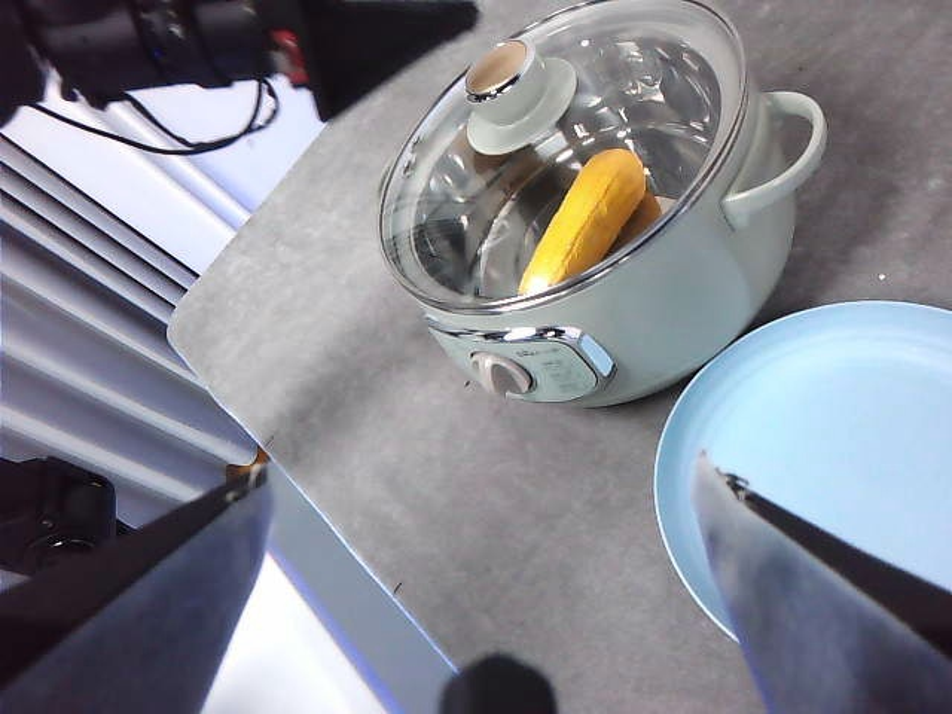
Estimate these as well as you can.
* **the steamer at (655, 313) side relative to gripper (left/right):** Right.
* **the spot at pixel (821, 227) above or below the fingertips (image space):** Above.
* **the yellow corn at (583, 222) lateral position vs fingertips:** Right 2.4 in.
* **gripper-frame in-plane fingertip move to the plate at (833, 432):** Right 7.3 in, then down 3.8 in.
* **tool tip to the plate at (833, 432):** 11.6 in.
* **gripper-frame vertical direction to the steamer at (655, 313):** Down.
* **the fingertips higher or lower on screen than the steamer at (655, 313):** Lower.
